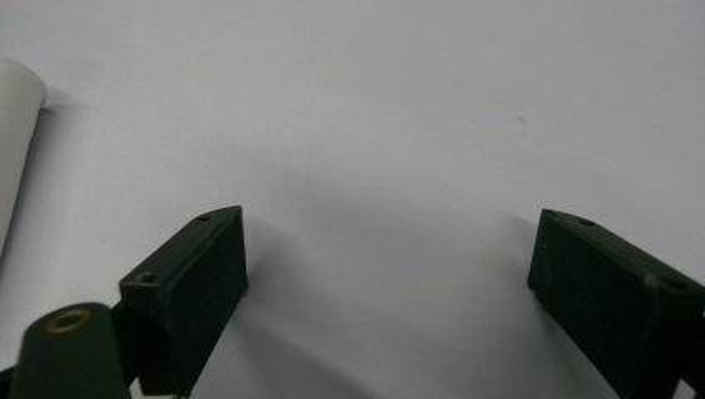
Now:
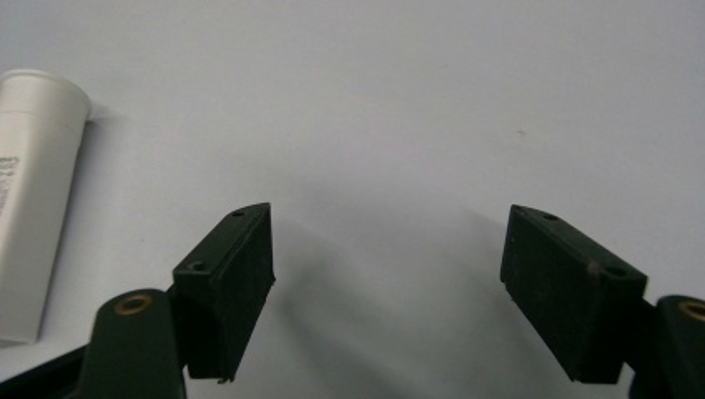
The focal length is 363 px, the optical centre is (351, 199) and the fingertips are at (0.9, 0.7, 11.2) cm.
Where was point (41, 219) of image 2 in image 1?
out of view
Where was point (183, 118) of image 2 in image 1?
[154, 107]
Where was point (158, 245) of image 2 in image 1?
[121, 245]
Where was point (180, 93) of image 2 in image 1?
[151, 80]
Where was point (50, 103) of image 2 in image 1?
out of view
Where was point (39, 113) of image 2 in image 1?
out of view
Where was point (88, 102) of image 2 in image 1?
[44, 87]
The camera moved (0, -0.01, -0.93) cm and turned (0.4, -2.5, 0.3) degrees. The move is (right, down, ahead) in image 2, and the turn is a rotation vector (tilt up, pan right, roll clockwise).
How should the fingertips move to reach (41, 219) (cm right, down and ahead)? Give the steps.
Match in image 1: out of view, so can't triangulate
Depth by eye ≈ 11.1 cm
Right of the camera = (x − centre x) × depth ÷ focal length = (41 − 351) × 11.1 ÷ 363 = -9.5 cm
Down from the camera = (y − centre y) × depth ÷ focal length = (219 − 199) × 11.1 ÷ 363 = 0.6 cm
Offset = (right, down, depth) − fingertips = (-9.5, 0.6, 11.1) − (0.9, 0.7, 11.2) = (-10.4, -0.1, -0.1) cm
Would the fingertips close on that exact spot? no
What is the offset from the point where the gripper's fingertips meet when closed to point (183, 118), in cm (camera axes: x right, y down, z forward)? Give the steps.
Match in image 1: (154, 107)
Lens distortion: small, but the point shifts too little to triangulate reliably
Depth by eye ≈ 14.7 cm
Right of the camera = (x − centre x) × depth ÷ focal length = (183 − 351) × 14.7 ÷ 363 = -6.8 cm
Down from the camera = (y − centre y) × depth ÷ focal length = (118 − 199) × 14.7 ÷ 363 = -3.3 cm
Offset = (right, down, depth) − fingertips = (-6.8, -3.3, 14.7) − (0.9, 0.7, 11.2) = (-7.7, -4.0, 3.5) cm
Would the fingertips close on that exact spot? no
